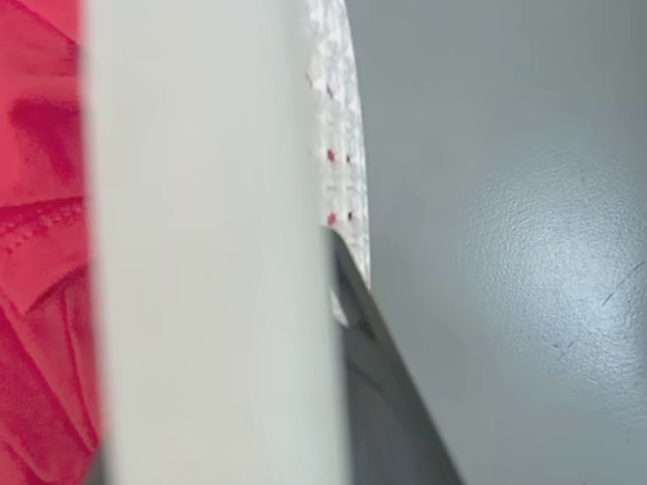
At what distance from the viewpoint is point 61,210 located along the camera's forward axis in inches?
4.87

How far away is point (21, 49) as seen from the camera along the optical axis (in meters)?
0.119

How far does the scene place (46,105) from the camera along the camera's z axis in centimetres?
11.8

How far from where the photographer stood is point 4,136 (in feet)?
0.374

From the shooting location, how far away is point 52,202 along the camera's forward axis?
4.77 inches

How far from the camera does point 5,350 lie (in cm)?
12.8
